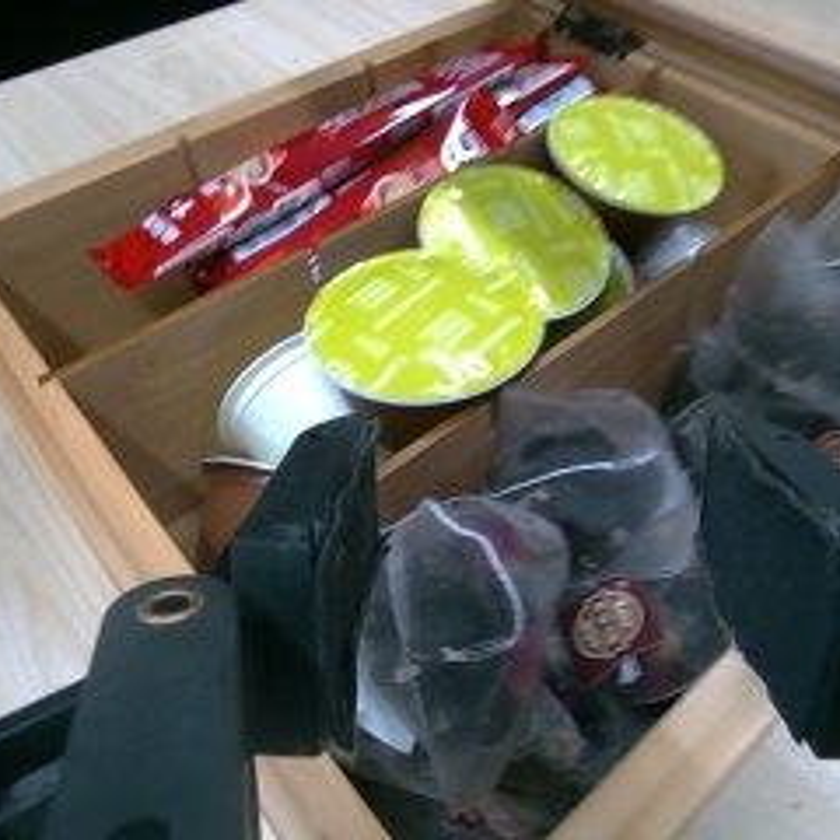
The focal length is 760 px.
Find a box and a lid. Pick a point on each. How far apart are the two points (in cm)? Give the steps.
Box: pixel (113, 365), depth ≈ 17.3 cm
Lid: pixel (428, 320), depth ≈ 16.7 cm
Gap across the image ≈ 7.3 cm
Depth gap = 17.3 - 16.7 = 0.6 cm
Total distance = √(gap across the image² + depth gap²) = √(7.3² + 0.6²) = 7.3 cm
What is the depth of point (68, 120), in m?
0.38
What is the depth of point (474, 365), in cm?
15.9
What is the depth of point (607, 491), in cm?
16.5
